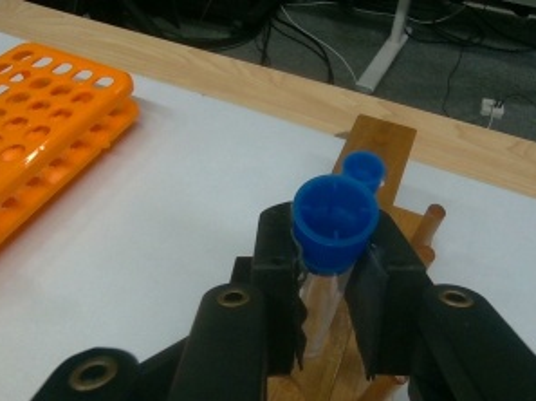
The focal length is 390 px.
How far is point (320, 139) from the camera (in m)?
0.342
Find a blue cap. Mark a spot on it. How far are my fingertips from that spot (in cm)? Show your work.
Where the fingertips would meet: pixel (313, 239), depth: about 11.2 cm
Blue cap: pixel (334, 203), depth: about 8.7 cm
Ahead = object depth - fingertip depth = 8.7 - 11.2 = -2.5 cm
Right of the fingertips: about 0.3 cm
Down from the fingertips: about -0.9 cm
Distance = sqrt(ahead^2 + right^2 + down^2) = sqrt((-2.5)^2 + 0.3^2 + (-0.9)^2) = 2.7 cm
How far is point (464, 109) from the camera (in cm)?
136.2
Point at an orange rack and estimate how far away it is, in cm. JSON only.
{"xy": [8, 130], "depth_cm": 27.7}
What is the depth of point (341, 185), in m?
0.085
